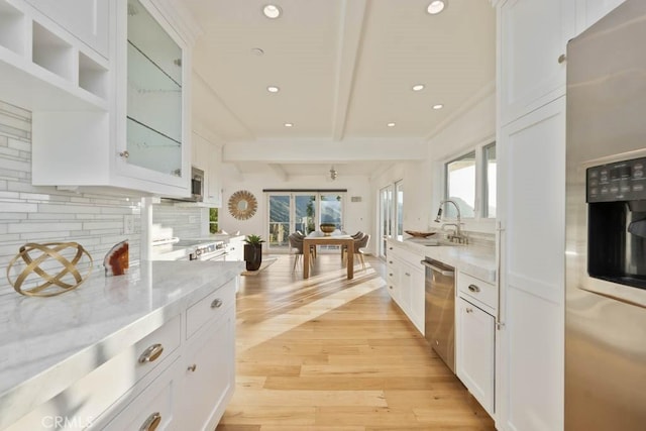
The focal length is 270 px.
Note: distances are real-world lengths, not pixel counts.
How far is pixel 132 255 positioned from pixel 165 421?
110cm

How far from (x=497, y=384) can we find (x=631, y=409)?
83cm

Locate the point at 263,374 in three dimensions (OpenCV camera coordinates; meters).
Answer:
(-0.44, 1.20, 2.06)

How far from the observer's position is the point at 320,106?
3.17 m

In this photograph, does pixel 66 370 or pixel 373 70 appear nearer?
pixel 66 370

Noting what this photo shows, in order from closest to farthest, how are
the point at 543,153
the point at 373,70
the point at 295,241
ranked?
1. the point at 543,153
2. the point at 373,70
3. the point at 295,241

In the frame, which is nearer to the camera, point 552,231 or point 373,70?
point 552,231

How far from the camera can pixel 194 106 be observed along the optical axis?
323cm

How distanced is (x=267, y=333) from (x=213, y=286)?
1.68 metres

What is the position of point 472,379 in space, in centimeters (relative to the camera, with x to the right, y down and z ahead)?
(93, 102, 170)

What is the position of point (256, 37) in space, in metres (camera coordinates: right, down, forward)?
(-0.47, -1.27, 1.96)

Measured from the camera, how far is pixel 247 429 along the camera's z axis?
156 centimetres

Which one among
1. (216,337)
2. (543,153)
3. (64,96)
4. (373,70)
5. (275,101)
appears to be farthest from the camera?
(275,101)

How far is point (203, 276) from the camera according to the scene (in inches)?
53.8

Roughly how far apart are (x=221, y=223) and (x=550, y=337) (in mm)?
8830

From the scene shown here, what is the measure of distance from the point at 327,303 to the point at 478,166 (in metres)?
2.49

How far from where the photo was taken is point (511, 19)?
1381mm

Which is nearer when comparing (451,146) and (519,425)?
(519,425)

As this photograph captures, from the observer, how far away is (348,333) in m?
2.77

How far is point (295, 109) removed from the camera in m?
3.28

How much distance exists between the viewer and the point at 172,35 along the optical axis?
160cm

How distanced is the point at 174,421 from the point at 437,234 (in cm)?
347

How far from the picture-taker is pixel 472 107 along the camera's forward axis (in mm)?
3023
